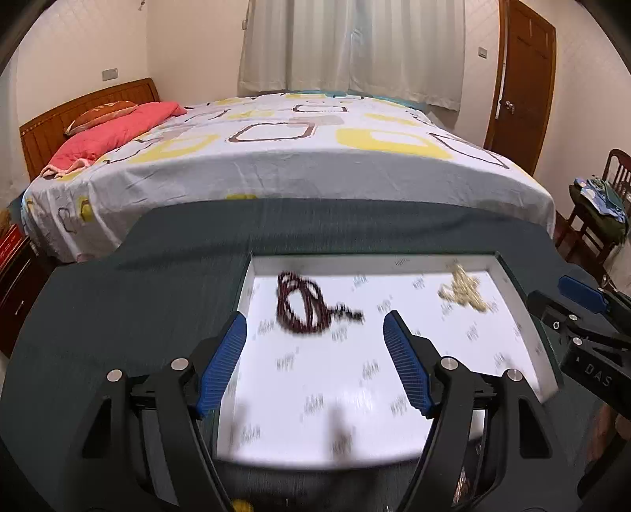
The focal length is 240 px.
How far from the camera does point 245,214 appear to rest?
0.41 meters

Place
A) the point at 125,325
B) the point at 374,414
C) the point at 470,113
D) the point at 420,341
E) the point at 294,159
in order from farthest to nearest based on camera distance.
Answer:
the point at 470,113, the point at 294,159, the point at 125,325, the point at 374,414, the point at 420,341

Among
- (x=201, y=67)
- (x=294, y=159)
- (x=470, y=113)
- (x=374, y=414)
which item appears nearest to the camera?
(x=374, y=414)

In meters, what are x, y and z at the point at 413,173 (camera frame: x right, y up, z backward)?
(0.192, 0.161, -0.436)

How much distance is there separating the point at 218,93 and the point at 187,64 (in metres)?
0.42

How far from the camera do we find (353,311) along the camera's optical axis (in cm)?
24.7

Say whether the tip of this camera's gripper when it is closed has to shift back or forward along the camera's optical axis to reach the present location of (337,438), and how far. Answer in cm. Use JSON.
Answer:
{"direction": "forward", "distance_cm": 2.1}

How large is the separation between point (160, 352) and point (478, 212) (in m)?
0.59

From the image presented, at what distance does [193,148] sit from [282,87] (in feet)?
4.38

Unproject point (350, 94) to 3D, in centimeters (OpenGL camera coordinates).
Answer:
(24.5, 115.1, -146.4)

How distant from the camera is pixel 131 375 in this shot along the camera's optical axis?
0.17m

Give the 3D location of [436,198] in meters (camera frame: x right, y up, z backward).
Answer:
(0.251, 0.117, -0.453)

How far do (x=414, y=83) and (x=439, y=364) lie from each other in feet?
6.21

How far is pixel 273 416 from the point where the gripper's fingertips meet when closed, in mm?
110

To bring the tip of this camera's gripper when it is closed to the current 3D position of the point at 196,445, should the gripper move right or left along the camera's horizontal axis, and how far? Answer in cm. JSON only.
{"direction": "left", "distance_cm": 2.9}

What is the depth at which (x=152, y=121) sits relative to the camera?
0.94 meters

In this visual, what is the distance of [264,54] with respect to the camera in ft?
4.12

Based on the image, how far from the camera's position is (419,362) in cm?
7.5

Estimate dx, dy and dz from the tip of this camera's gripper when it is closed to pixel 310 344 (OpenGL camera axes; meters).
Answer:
(-0.005, -0.051, -0.088)

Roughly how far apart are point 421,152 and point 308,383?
0.47 metres

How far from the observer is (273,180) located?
0.46 m

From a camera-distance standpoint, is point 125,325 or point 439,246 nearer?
point 125,325

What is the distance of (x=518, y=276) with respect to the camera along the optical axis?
0.29 m

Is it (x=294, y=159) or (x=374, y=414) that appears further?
(x=294, y=159)

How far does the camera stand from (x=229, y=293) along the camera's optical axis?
0.27 meters

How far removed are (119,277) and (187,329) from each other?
0.17m
